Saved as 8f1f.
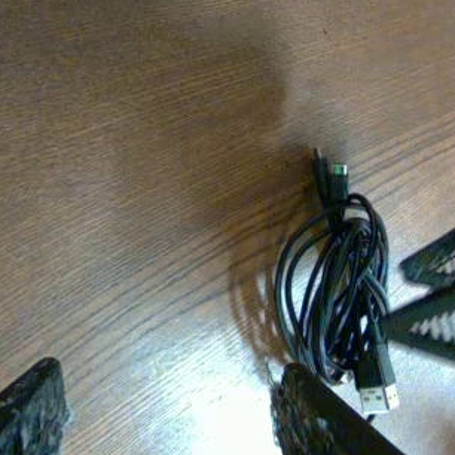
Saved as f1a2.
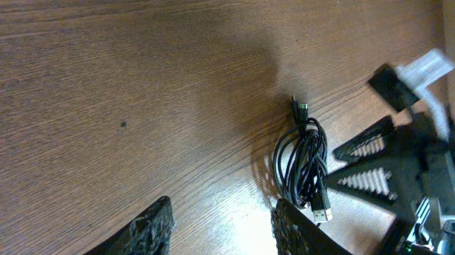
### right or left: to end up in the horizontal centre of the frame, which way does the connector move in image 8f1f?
Left.

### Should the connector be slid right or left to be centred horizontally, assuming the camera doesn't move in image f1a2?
Left.

